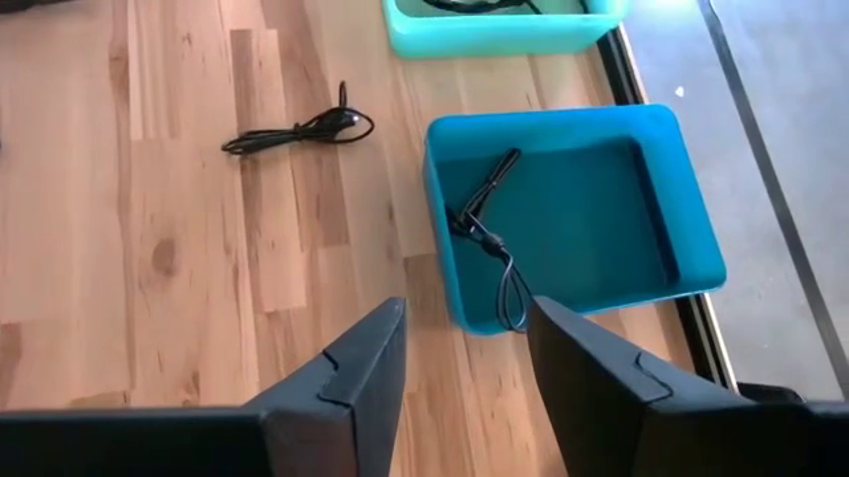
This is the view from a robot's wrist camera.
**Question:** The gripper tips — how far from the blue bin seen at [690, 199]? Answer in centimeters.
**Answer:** About 39.4 cm

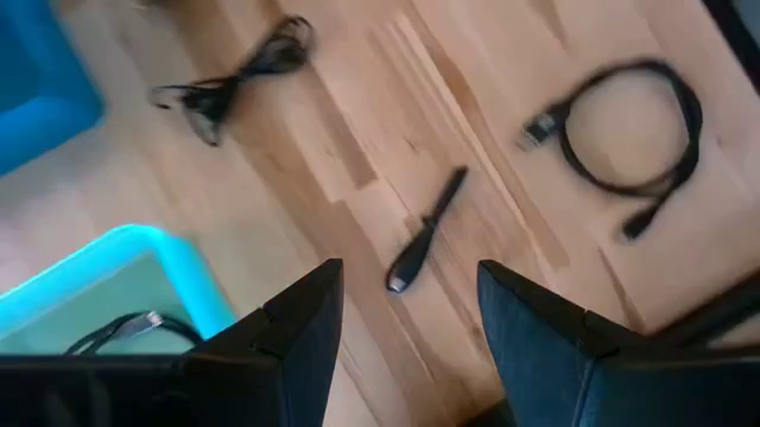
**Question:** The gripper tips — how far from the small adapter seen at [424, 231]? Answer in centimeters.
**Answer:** About 20.2 cm

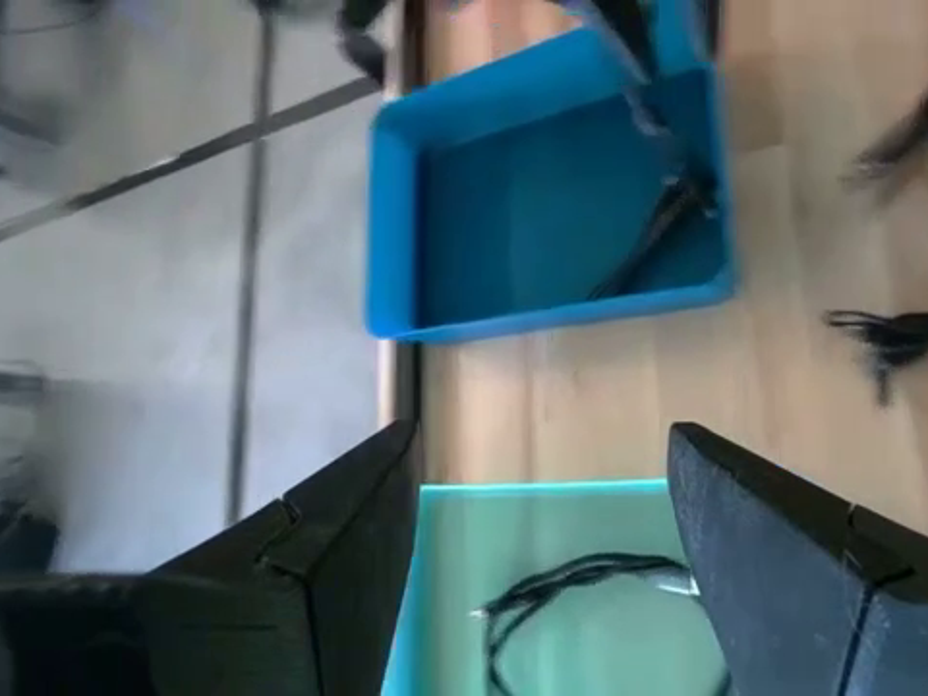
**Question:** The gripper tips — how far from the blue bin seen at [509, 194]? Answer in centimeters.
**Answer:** About 40.5 cm

